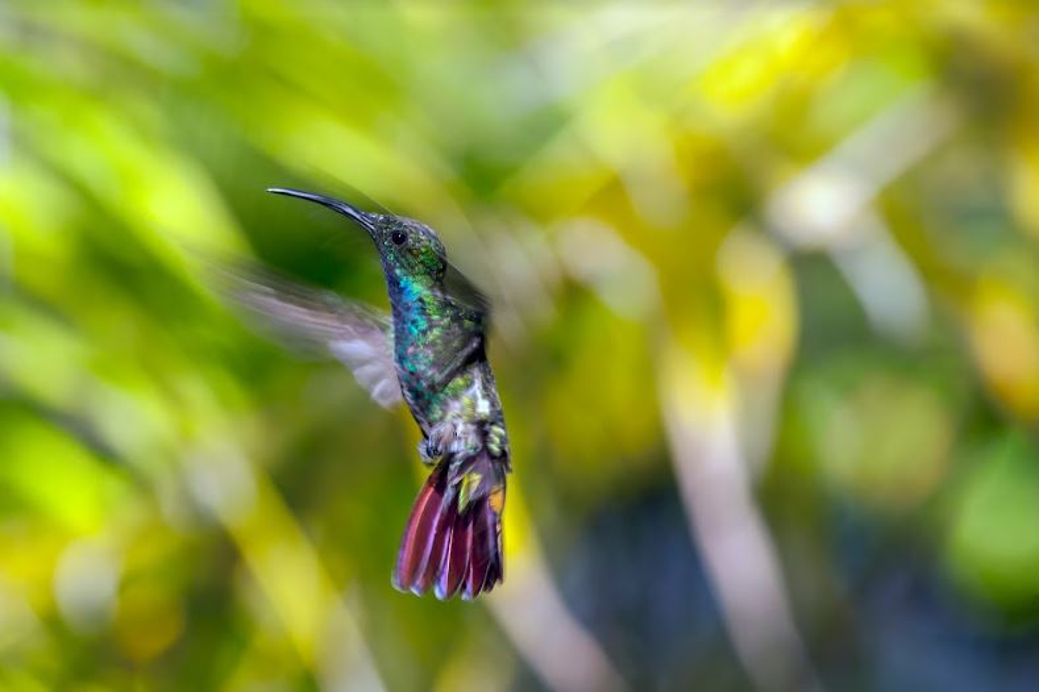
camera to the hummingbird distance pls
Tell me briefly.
I'd say 406 mm.
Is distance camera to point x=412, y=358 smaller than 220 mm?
no
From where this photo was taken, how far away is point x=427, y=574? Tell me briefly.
362 mm.
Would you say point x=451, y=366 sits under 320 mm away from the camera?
no
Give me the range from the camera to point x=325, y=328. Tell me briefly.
It's 460 mm away.
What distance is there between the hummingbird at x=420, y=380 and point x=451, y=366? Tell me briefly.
Estimated: 8 mm.
